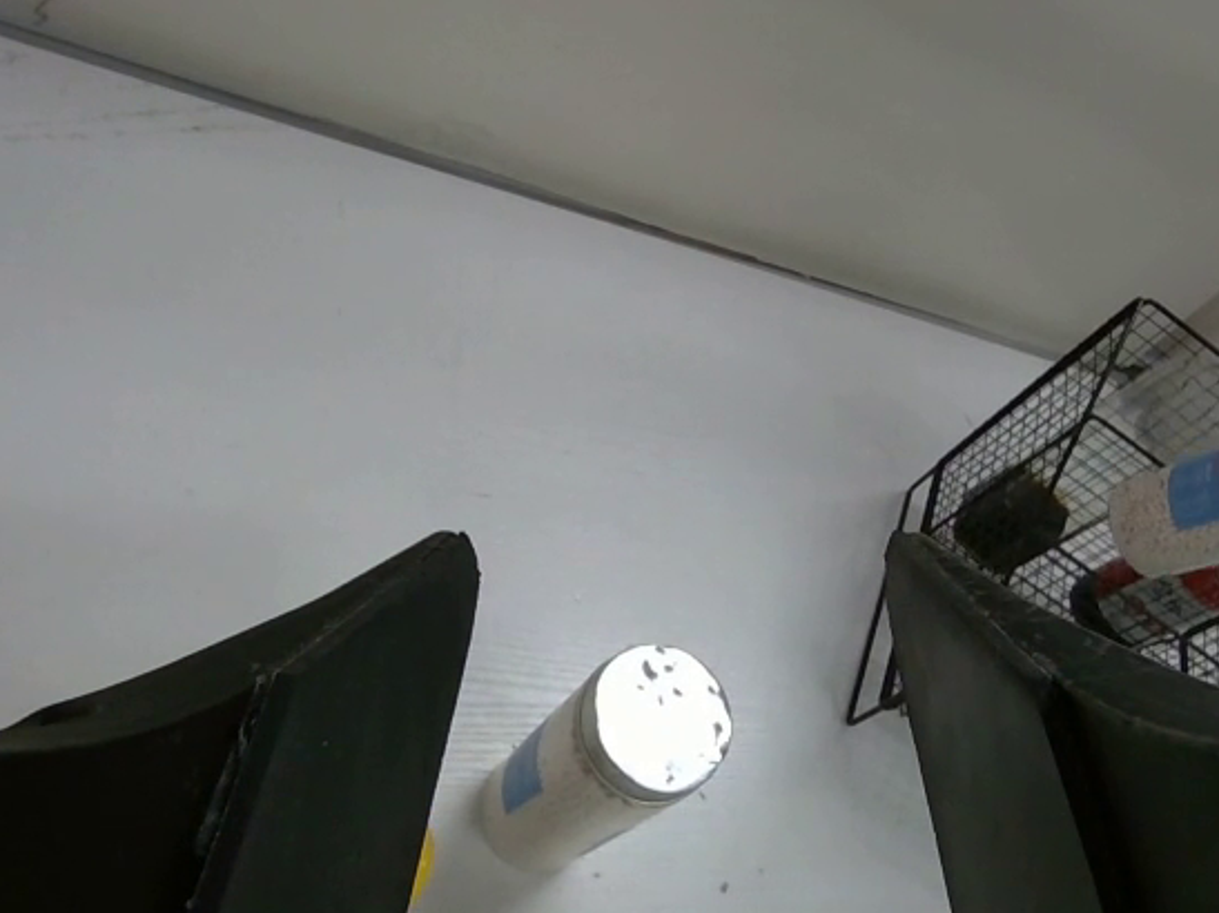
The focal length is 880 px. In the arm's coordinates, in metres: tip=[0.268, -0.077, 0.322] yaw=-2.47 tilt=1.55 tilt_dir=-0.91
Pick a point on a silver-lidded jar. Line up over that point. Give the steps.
Silver-lidded jar: at (640, 735)
Going straight down, the gripper lands at: (368, 895)
Gap right in the picture ≈ 0.064 m
Gap up in the picture ≈ 0.034 m
Picture right, in the arm's axes = (cos(yaw), sin(yaw)) = (cos(-2.47), sin(-2.47)) = (-0.783, -0.622)
Picture up, in the arm's axes = (-sin(yaw), cos(yaw)) = (0.622, -0.783)
Move = gap right × picture right + gap up × picture up = 0.064 × (-0.783, -0.622) + 0.034 × (0.622, -0.783) = (-0.029, -0.066) m
New position = tip + move = (0.268, -0.077) + (-0.029, -0.066) = (0.239, -0.143) m
Length of the move = √((-0.029)² + (-0.066)²) = 0.072 m
Lined up before moving (within 0.02 m)? 0.072 ≥ 0.02, so no
